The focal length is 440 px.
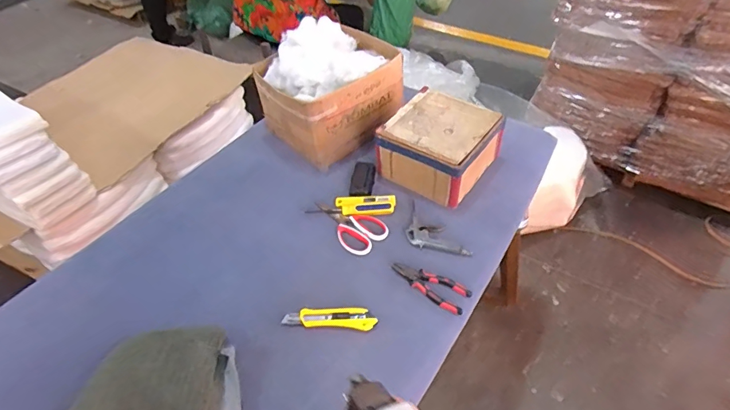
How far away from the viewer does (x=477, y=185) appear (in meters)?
1.026

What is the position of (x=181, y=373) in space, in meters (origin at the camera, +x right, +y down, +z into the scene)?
(-0.289, 0.265, 0.696)

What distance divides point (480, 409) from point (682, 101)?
133.7 cm

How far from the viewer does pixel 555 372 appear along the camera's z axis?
4.774 ft

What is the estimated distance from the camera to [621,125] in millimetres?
1822

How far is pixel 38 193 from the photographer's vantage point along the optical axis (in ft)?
4.331

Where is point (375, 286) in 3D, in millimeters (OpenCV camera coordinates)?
(19, 156, 850)

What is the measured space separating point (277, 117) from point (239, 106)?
2.586ft

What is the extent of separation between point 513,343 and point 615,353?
0.332 metres

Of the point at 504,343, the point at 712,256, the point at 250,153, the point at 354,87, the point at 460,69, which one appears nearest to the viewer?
the point at 354,87

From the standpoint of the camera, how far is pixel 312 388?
2.465 ft

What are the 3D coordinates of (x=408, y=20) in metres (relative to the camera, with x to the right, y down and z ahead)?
(0.244, -1.027, 2.466)

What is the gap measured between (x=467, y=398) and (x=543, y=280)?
0.566 metres

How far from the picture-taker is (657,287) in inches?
66.34

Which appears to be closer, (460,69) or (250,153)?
(250,153)

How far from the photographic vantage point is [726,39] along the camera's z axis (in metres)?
1.450

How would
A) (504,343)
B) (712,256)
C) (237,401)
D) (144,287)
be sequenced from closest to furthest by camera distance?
1. (237,401)
2. (144,287)
3. (504,343)
4. (712,256)

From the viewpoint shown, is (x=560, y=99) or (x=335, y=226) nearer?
(x=335, y=226)

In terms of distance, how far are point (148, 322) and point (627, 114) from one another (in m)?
1.842

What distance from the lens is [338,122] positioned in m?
1.034

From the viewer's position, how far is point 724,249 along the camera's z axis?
69.19 inches

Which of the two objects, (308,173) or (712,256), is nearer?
(308,173)

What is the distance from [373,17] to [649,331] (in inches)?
76.79
